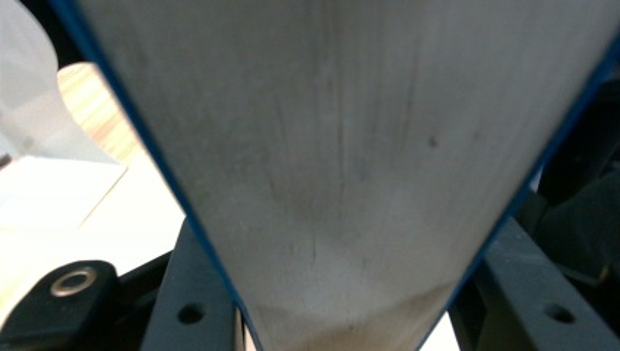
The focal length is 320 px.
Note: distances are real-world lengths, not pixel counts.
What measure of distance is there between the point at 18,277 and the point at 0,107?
0.537ft

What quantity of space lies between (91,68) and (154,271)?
1.922ft

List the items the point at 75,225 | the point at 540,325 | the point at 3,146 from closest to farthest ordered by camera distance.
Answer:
the point at 540,325 → the point at 75,225 → the point at 3,146

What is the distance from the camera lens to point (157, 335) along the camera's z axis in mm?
50

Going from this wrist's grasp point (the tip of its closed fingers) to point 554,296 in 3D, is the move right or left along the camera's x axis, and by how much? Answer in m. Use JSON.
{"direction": "right", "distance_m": 0.034}

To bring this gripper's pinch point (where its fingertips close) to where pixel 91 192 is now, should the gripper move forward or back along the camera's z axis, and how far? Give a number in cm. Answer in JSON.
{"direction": "forward", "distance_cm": 18.9}

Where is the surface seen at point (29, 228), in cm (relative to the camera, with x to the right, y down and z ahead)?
(-24.2, 4.6, 27.2)

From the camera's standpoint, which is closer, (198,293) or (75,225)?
(198,293)

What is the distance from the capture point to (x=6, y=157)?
1.111 ft

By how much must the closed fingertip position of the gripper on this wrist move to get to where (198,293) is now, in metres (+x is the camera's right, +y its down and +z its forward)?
(-0.031, 0.020, -0.053)

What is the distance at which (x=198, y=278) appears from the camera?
0.062 metres

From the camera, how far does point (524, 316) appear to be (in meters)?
0.052

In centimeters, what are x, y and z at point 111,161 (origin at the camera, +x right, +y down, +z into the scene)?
(-20.5, -1.5, 32.6)

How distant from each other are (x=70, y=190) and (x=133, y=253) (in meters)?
0.117

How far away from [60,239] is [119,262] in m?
0.066

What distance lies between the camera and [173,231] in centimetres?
26.2

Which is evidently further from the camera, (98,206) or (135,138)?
(135,138)

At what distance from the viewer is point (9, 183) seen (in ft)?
1.040

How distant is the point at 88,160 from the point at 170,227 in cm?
14.1

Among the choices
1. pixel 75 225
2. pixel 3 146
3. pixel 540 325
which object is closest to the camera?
pixel 540 325

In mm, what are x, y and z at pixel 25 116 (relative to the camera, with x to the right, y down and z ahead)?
(-268, -56, 296)

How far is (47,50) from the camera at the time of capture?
243 mm

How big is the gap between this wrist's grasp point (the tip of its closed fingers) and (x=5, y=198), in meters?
0.356

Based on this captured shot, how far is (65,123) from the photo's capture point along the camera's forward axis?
297 millimetres

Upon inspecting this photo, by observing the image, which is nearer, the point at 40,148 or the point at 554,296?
the point at 554,296

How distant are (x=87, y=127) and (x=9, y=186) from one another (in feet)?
0.338

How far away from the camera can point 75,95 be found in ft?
1.472
